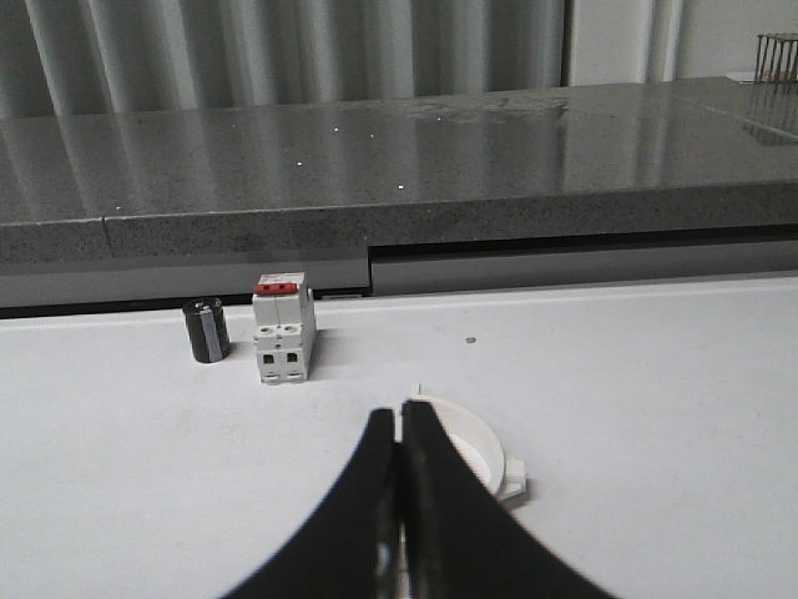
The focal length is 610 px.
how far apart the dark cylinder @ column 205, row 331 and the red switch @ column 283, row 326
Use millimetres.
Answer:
69 millimetres
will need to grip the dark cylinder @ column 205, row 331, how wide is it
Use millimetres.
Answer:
29 millimetres
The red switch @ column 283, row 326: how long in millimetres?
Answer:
81 millimetres
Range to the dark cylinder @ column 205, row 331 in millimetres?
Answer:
478 millimetres
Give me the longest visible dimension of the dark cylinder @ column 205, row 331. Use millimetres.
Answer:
51 millimetres
